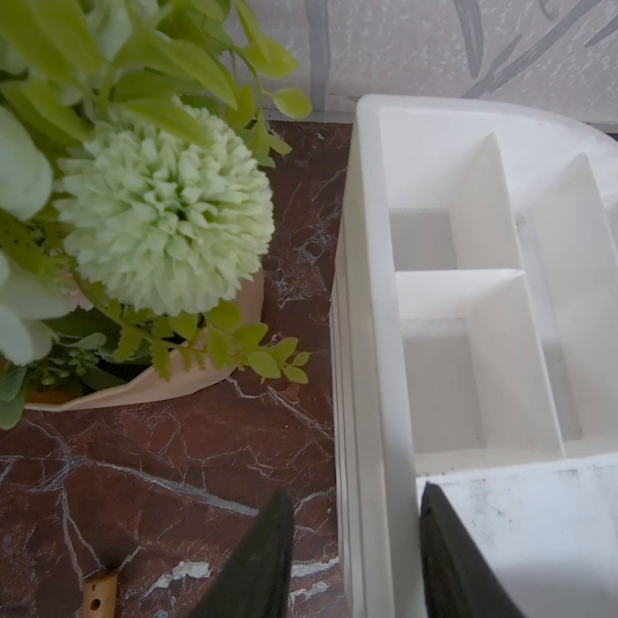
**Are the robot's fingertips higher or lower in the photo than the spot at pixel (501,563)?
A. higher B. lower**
A

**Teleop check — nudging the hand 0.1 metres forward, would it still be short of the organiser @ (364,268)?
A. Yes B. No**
B

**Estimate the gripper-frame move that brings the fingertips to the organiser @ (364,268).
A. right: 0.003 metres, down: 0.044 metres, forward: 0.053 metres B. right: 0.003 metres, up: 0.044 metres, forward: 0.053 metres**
B

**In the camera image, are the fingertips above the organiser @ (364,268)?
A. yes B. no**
B

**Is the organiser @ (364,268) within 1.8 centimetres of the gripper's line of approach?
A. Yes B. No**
B

